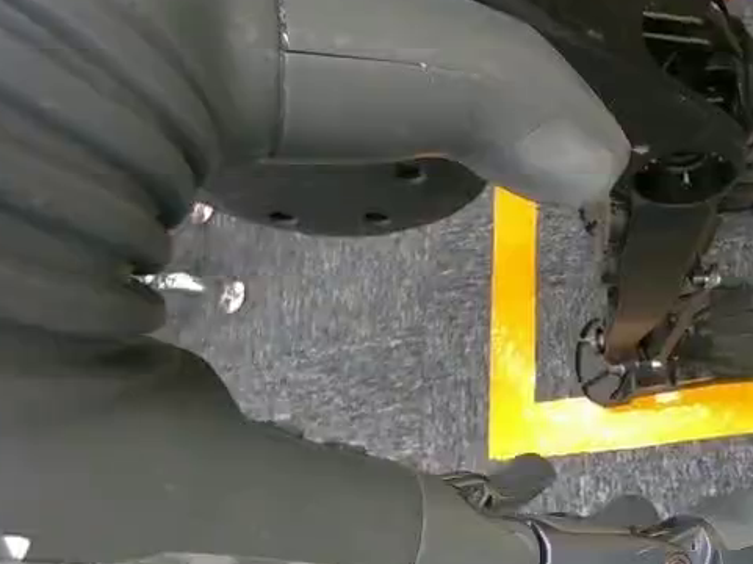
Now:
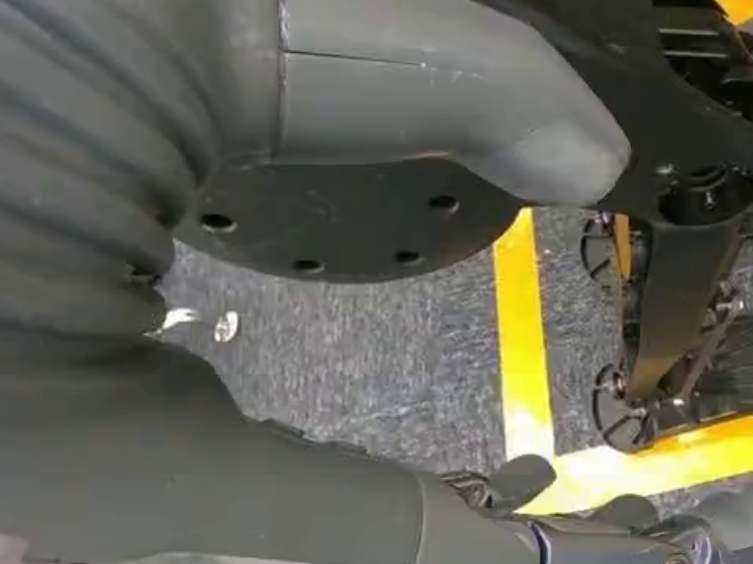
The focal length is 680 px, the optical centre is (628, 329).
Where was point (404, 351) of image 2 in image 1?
[399, 285]
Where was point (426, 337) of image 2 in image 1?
[422, 273]
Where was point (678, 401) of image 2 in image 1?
[656, 363]
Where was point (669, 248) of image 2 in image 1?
[645, 222]
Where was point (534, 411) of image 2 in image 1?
[520, 354]
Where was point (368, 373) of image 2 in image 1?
[363, 302]
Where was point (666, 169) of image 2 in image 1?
[643, 149]
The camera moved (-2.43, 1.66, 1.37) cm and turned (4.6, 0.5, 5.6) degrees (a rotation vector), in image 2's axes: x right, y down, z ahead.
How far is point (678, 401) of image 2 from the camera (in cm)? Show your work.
Same point in image 1: (656, 363)
Lens distortion: small
Corrected for the turn = (656, 363) rotated by (-4.6, -0.5, -5.6) degrees = (656, 415)
Parallax in x = 656 - 678 = -22 px
Pixels from centre = 656 - 628 = 28 px
Depth = (focal length * move right - pixels from centre * move ahead) / parallax = (680 * (-2.43) - 28 * 1.37) / (-22) = (-1652.4 - 38.36) / (-22) = -1690.76 / (-22) = 76.9 cm
